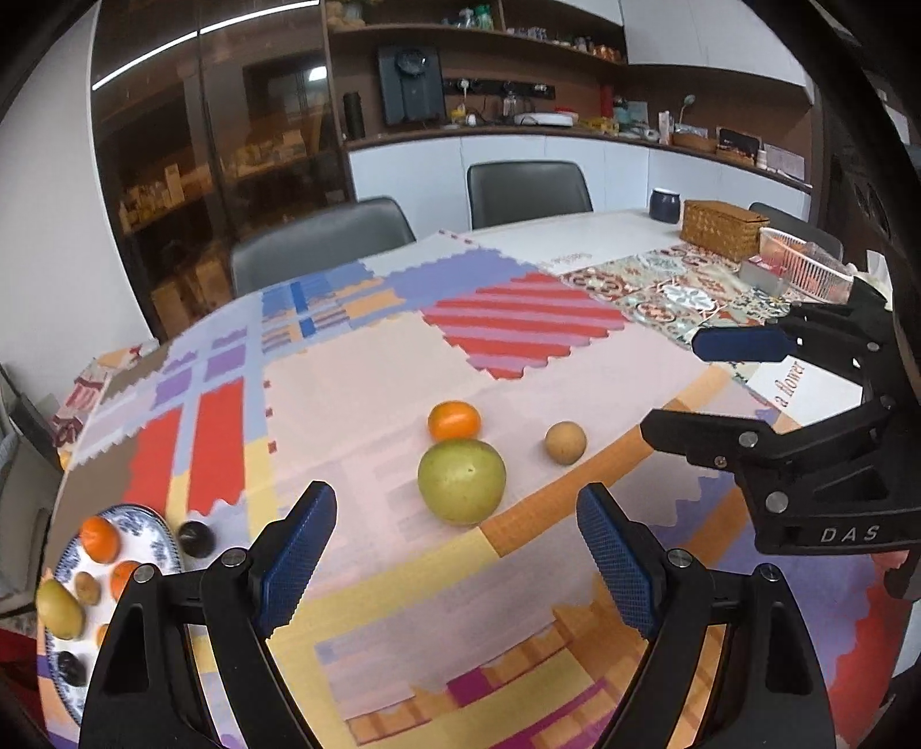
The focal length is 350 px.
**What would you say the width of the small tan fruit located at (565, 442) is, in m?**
~0.028 m

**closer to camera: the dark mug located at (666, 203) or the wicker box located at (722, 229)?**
the wicker box

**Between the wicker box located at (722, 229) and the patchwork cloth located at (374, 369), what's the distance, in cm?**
~71.1 cm

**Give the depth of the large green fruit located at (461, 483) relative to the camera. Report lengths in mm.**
~172 mm

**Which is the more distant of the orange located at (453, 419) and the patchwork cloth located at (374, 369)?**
the patchwork cloth

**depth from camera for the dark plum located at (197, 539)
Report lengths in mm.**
~173 mm

